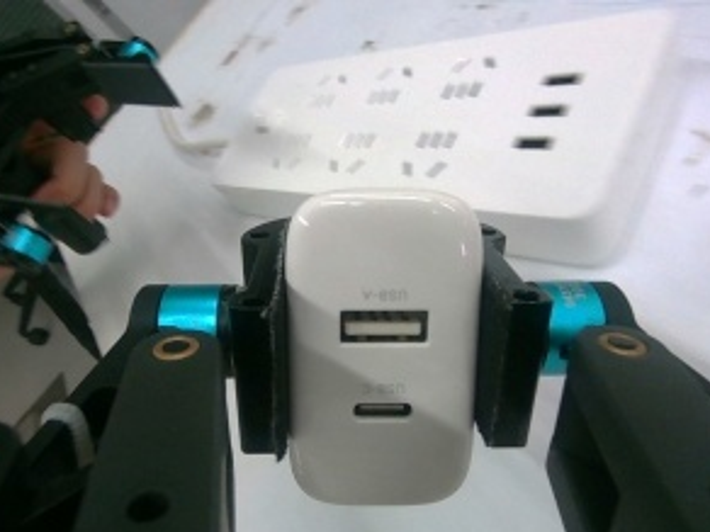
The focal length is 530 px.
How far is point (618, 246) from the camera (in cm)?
17.3
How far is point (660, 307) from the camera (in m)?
0.160
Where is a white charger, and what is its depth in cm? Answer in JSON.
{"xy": [385, 246], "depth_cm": 9.2}
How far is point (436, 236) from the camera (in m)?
0.090
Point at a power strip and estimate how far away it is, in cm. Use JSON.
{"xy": [509, 120], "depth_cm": 19.2}
